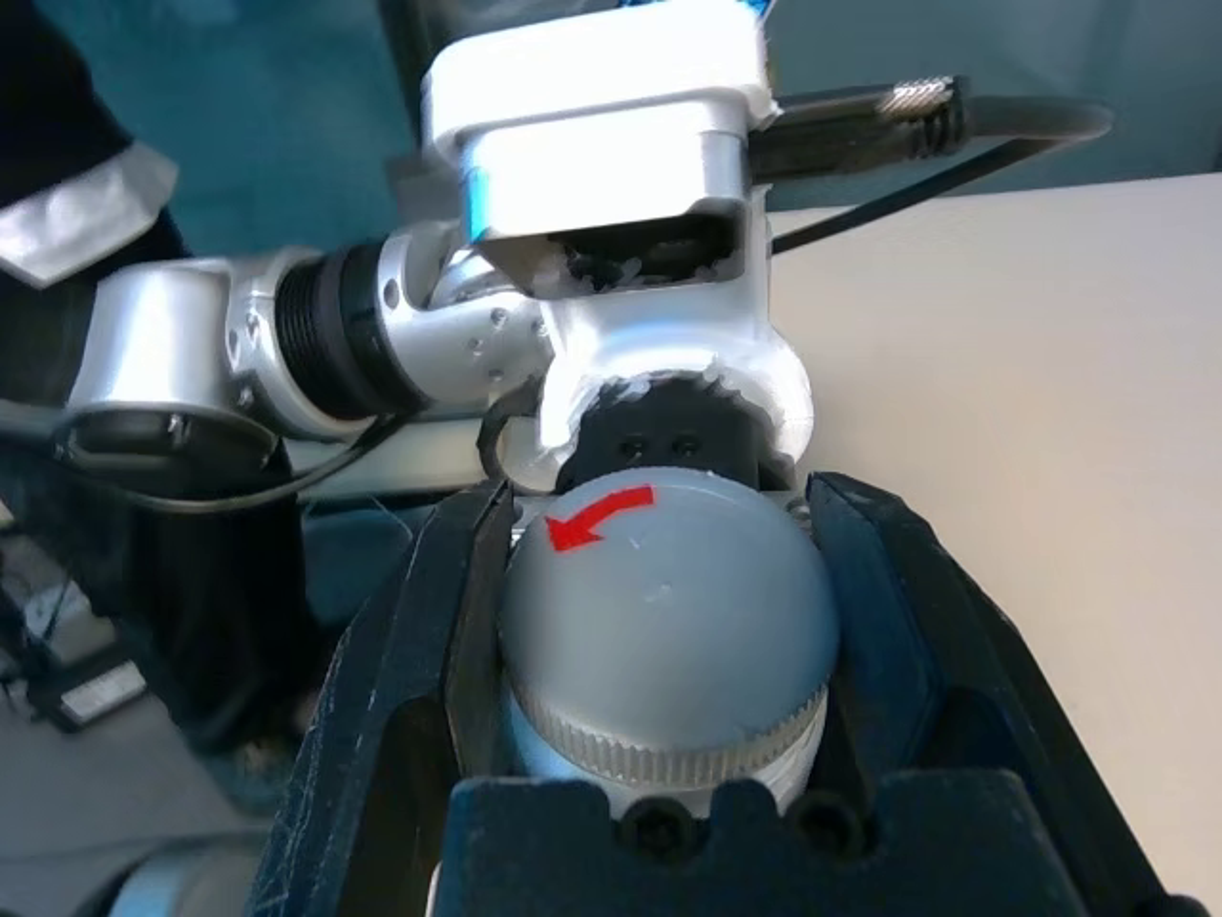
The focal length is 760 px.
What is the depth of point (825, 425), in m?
0.430
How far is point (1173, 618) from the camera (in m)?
0.309
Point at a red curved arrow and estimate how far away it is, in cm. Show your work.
Position in the image: (569, 533)
Edge pixels: (550, 538), (653, 498)
Apparent size = sqrt((653 - 550)^2 + (538 - 498)^2) = 110 px
Physical size: about 1.7 cm
Distance from the camera = focal length * physical size / apparent size = 760 * 1.7 / 110 = 11.7 cm
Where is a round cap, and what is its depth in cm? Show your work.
Position in the image: (673, 631)
Edge pixels: (501, 627), (837, 627)
Apparent size = 837 - 501 = 336 px
Physical size: about 4.7 cm
Distance from the camera = focal length * physical size / apparent size = 760 * 4.7 / 336 = 10.6 cm
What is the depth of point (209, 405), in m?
0.267
